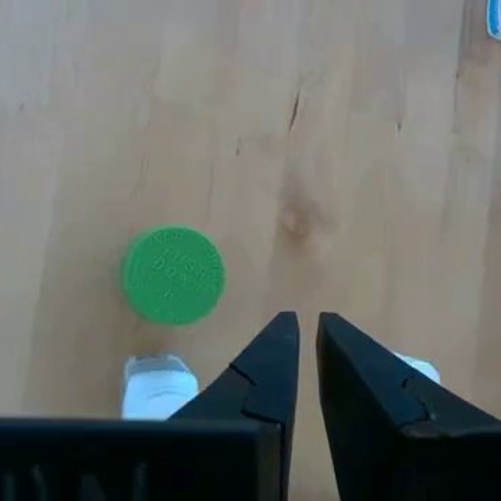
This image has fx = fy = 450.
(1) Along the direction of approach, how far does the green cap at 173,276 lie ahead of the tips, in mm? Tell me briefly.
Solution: I'd say 87 millimetres.
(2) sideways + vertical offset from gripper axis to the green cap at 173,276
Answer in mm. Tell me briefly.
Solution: Go 51 millimetres to the left and 21 millimetres down.
